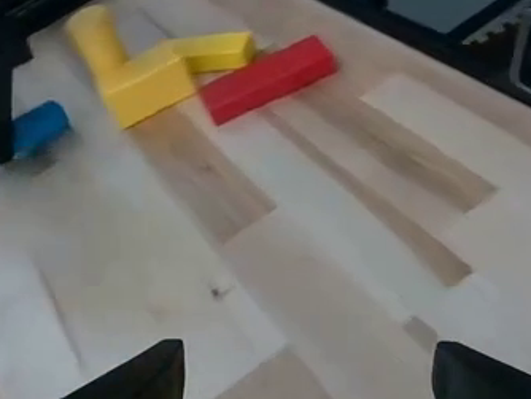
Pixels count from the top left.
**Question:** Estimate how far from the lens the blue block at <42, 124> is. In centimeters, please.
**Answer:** approximately 36.9 cm

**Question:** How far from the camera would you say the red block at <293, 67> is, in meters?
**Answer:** approximately 0.334 m

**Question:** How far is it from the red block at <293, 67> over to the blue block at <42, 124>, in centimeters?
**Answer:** approximately 18.4 cm

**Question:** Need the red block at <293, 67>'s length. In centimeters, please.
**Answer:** approximately 8.7 cm

